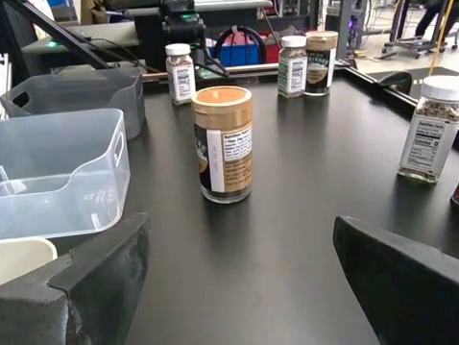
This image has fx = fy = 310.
Horizontally, the white cap at (449,88) is offset from the gripper to the right.
The separation between the fingertips and the spice jar at (221,103) measures 192 millimetres.
The range from the camera to the white cap at (449,88) is 305 millimetres.
Viewed through the wrist-mounted camera, the white cap at (449,88) is displaced vertically from the gripper's boresight by 28 millimetres up.
